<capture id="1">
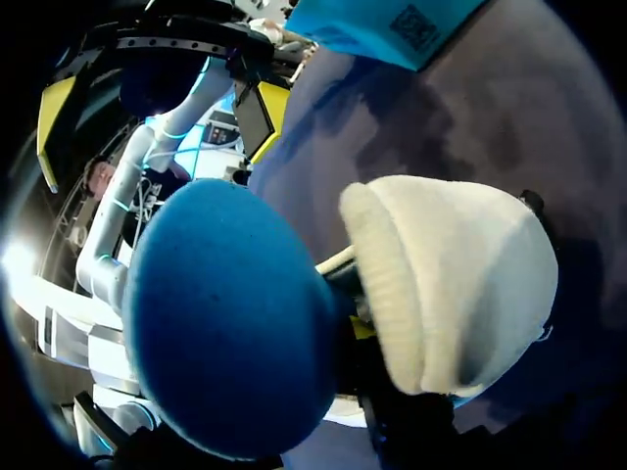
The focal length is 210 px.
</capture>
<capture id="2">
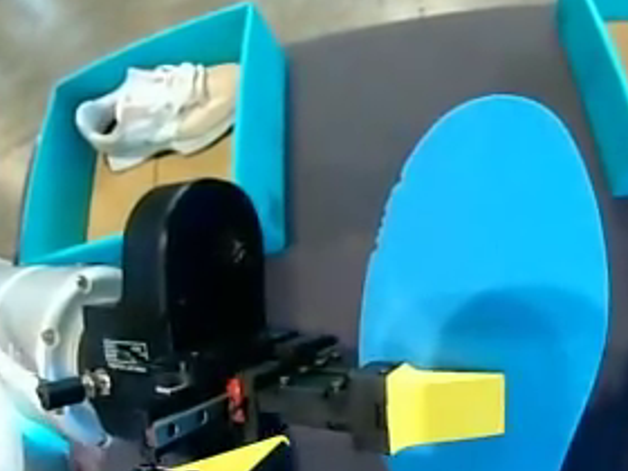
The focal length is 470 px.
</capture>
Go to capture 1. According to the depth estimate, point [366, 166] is 0.21m from the camera.
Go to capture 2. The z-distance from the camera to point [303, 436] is 0.52m.
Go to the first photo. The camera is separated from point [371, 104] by 0.21m.
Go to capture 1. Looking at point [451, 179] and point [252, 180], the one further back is point [252, 180].
